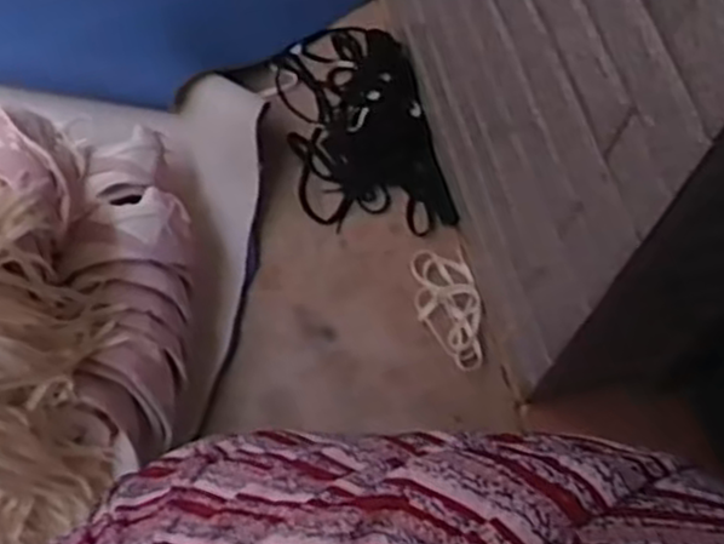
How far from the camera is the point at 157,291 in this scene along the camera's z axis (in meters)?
0.931

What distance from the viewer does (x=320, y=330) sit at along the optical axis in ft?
3.485

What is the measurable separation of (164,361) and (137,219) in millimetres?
160

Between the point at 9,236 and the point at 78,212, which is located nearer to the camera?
the point at 9,236

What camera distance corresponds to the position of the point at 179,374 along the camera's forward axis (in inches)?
37.44

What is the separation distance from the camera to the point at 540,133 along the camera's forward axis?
2.535 feet

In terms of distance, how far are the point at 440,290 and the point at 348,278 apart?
0.114 metres

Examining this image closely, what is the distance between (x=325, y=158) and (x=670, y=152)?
0.655 meters

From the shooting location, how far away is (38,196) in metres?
0.824

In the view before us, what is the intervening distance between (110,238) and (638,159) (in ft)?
1.837

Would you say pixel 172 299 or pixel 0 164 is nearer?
pixel 0 164

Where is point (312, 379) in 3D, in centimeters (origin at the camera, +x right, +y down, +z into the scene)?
(-5.7, 12.5, 102.0)

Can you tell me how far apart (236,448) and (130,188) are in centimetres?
66.7

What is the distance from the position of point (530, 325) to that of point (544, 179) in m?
0.192

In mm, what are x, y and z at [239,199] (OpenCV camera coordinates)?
(-153, -90, 1089)

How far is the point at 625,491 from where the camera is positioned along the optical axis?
231 millimetres

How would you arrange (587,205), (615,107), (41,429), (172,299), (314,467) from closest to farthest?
(314,467) → (615,107) → (587,205) → (41,429) → (172,299)

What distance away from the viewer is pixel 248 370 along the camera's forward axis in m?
1.039

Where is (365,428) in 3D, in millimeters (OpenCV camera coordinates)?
(3, 179, 1007)

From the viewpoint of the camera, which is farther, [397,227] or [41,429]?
[397,227]

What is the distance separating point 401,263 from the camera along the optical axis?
1.098 m

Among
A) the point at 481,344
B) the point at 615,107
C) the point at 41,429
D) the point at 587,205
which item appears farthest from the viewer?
the point at 481,344

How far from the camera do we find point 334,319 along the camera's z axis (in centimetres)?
106.6
